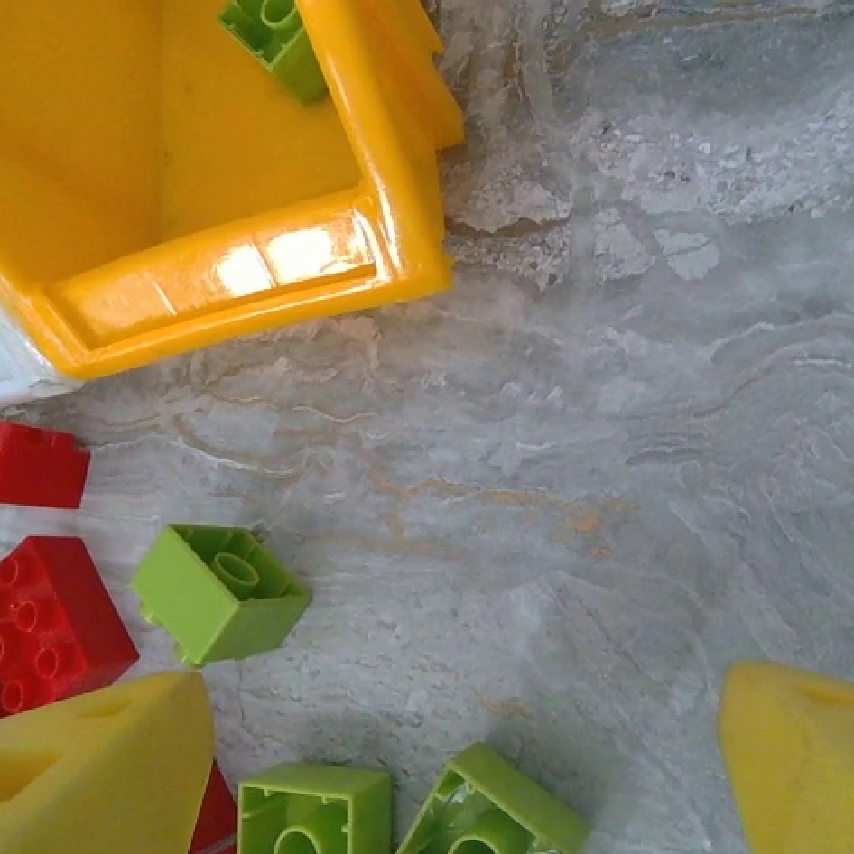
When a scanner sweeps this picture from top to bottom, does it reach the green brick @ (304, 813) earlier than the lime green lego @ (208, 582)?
no
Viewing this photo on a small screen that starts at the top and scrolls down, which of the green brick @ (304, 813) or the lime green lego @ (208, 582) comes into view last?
the green brick
